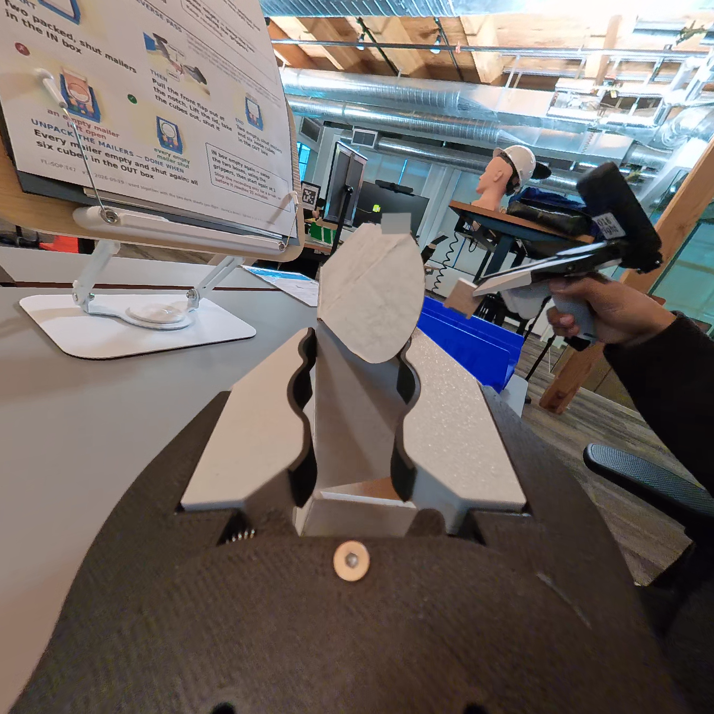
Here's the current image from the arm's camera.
**From where the camera stands, is the spot at pixel (408, 515) or the spot at pixel (623, 443) closer? Use a full sentence.**
Of the spot at pixel (623, 443) and the spot at pixel (408, 515), the one nearer the lens is the spot at pixel (408, 515).

**If I'm looking through this camera, how far away is the spot at pixel (41, 362)? Use a full sentence.**
The estimated depth of the spot at pixel (41, 362) from the camera is 270 mm.

**How far from the camera would you say the spot at pixel (64, 452) is? Use a full sentence.**
The scene depth at the spot at pixel (64, 452) is 202 mm.

**Which one is deeper in the image, the spot at pixel (682, 621) or the spot at pixel (21, 623)? Use a full sentence.**
Comparing the spot at pixel (682, 621) and the spot at pixel (21, 623), the more distant object is the spot at pixel (682, 621).

**What distance is the spot at pixel (198, 298) from the camera at? Use a full sentence.**
Along the camera's viewing axis, the spot at pixel (198, 298) is 464 mm out.

